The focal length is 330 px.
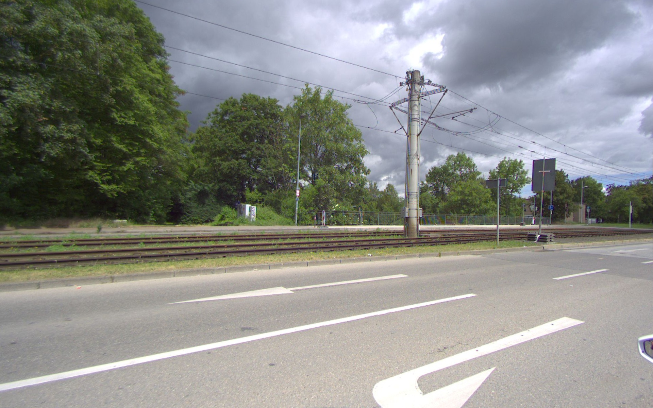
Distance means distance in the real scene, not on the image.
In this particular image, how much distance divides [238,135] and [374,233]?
23.3 metres

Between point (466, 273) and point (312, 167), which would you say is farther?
point (312, 167)

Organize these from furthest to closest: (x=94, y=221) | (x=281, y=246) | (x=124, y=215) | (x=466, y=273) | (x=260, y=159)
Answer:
(x=260, y=159) → (x=124, y=215) → (x=94, y=221) → (x=281, y=246) → (x=466, y=273)

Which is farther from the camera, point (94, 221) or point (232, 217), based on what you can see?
point (232, 217)

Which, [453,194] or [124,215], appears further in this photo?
[453,194]

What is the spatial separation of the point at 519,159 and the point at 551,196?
54.1ft

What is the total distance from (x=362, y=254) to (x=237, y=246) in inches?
172

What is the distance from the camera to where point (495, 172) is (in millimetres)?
55071

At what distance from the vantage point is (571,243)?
662 inches

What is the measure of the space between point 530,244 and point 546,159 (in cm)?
456

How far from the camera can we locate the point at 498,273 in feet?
26.3

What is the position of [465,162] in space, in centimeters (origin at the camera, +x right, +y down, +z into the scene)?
(2231, -693, 5468)

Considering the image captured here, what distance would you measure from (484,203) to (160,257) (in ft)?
145

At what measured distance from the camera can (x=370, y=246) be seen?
484 inches

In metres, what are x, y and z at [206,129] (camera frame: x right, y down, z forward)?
(-15.90, -9.63, 43.61)

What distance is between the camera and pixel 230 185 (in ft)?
117

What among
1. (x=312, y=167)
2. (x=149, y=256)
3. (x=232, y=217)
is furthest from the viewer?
(x=312, y=167)

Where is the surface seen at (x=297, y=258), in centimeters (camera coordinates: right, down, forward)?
(-81, 127, 843)

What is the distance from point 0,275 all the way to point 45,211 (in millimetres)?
16034

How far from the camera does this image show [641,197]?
6982cm

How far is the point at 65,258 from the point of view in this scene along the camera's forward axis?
7.64 m

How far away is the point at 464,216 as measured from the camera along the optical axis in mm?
46425

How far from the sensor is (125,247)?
35.1ft
